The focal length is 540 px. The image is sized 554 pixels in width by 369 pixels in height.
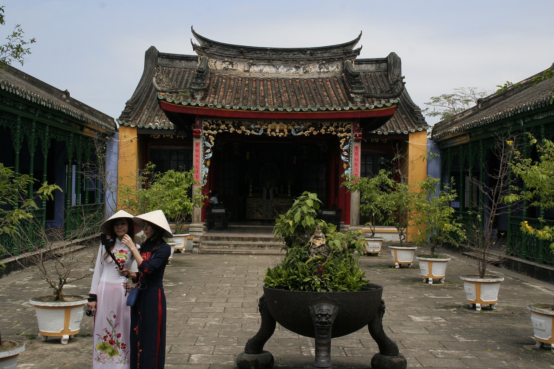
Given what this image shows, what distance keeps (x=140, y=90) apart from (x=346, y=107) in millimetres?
6824

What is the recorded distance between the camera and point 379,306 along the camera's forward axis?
4316 millimetres

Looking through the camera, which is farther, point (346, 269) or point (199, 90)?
point (199, 90)

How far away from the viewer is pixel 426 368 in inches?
177

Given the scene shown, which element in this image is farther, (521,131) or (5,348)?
(521,131)

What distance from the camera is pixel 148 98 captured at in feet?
53.4

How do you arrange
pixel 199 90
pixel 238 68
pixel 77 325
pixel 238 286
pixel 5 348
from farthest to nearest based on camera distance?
pixel 238 68 > pixel 199 90 > pixel 238 286 > pixel 77 325 > pixel 5 348

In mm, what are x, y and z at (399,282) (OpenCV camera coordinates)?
(2012, 1609, 8883)

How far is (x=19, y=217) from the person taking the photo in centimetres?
442

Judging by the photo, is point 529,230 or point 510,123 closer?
point 529,230

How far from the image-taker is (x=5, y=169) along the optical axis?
4.14 meters

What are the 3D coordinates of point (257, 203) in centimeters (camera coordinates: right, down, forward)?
(-61, 59, 1662)

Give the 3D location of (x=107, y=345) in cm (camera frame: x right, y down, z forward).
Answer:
(-122, 116, 389)

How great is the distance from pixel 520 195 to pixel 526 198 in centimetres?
45

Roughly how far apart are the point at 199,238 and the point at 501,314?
7.68 meters

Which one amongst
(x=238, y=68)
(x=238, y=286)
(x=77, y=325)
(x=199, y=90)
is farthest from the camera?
(x=238, y=68)

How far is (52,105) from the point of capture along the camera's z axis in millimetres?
10484

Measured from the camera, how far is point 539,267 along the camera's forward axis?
9.05 metres

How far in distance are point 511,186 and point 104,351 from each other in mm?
7624

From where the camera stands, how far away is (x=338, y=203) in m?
15.5

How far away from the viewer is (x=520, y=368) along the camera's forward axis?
455cm

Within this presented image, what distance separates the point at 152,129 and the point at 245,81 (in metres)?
2.84

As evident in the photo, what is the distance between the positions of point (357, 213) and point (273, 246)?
7.24 ft
